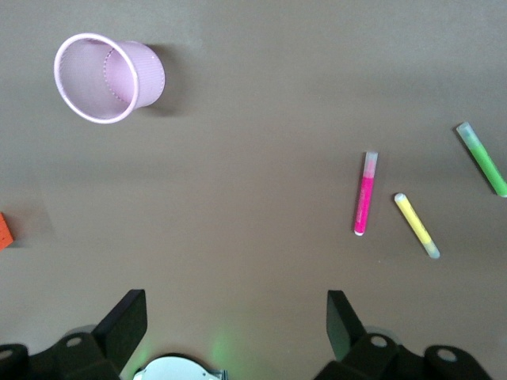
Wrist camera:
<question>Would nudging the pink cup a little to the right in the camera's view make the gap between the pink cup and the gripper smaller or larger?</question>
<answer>smaller</answer>
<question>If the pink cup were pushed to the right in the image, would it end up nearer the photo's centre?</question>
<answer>yes</answer>
